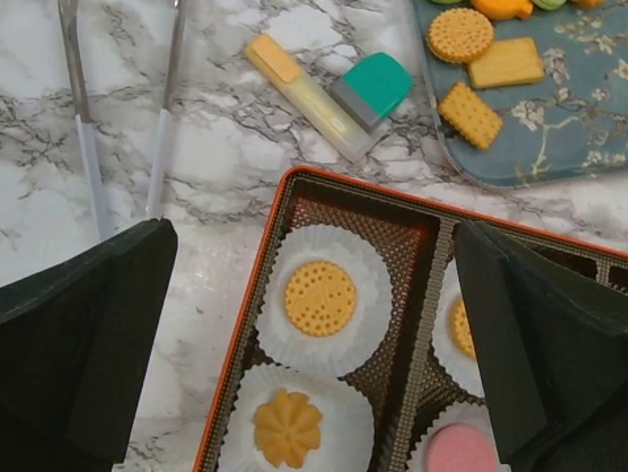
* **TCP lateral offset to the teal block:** 0.034 metres right
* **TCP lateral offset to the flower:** 0.023 metres left
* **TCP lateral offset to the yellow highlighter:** 0.015 metres left
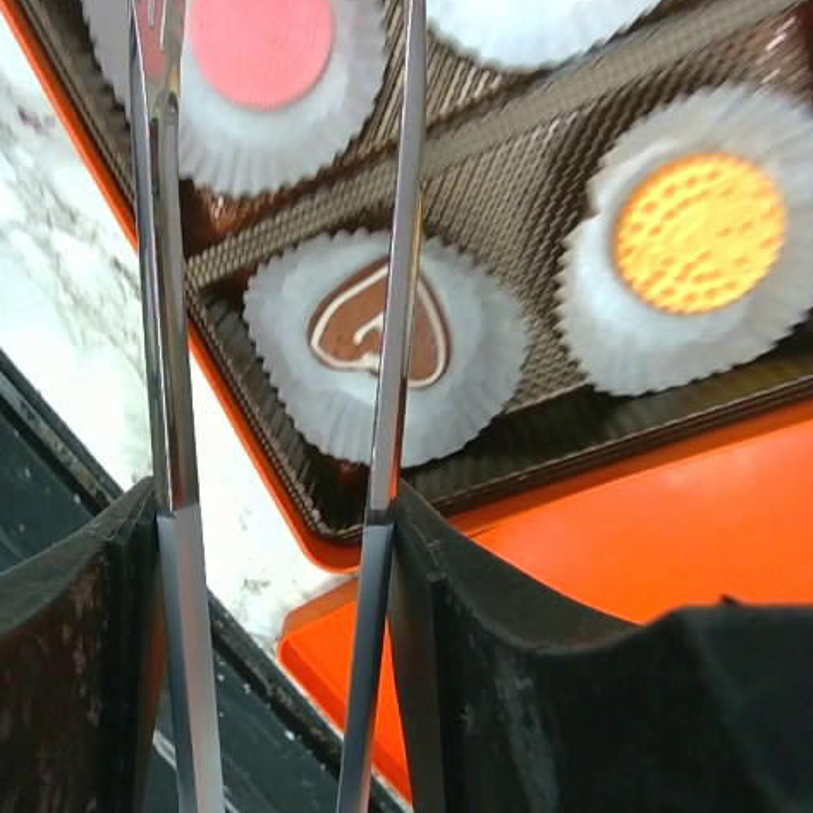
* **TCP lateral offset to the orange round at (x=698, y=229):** 0.126 metres right
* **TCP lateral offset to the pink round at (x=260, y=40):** 0.008 metres left
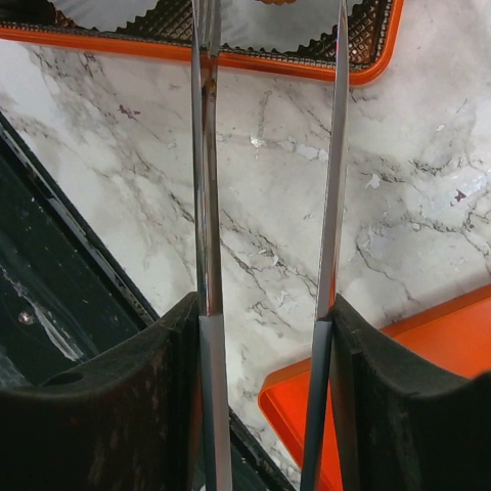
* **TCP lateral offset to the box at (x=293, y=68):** 0.009 metres right
